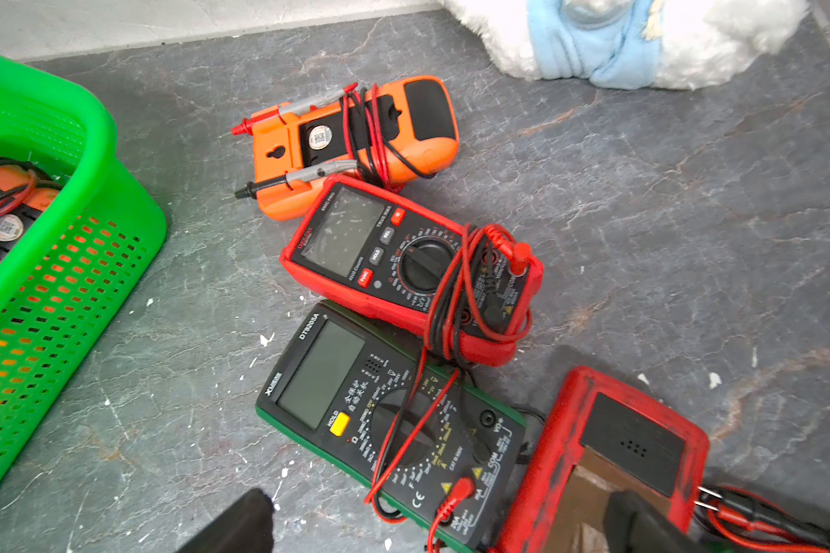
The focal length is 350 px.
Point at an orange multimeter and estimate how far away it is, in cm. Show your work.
Location: (307, 135)
Edges: (254, 170), (454, 116)
Apparent span = sqrt((454 - 254)^2 + (170 - 116)^2) = 207 px
Real span: about 16.6 cm
Depth = focal length * real span / apparent span = 350 * 16.6 / 207 = 28.1 cm
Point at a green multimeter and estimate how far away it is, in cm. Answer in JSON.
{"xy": [338, 384], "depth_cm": 22.9}
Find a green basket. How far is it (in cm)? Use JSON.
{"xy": [41, 310], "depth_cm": 22.3}
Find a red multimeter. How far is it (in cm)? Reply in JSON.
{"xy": [373, 250], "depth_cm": 23.5}
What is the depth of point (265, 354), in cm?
27.1
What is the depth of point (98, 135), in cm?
22.1
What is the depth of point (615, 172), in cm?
29.5
